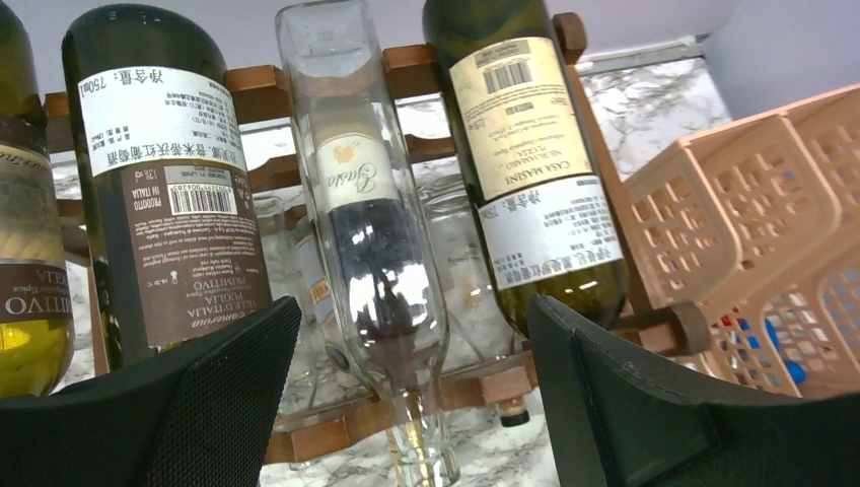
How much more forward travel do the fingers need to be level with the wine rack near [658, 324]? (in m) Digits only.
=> 0.044
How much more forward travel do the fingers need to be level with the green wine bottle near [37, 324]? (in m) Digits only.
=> 0.020
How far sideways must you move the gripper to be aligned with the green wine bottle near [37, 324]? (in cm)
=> left 17.2
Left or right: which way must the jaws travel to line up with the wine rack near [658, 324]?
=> right
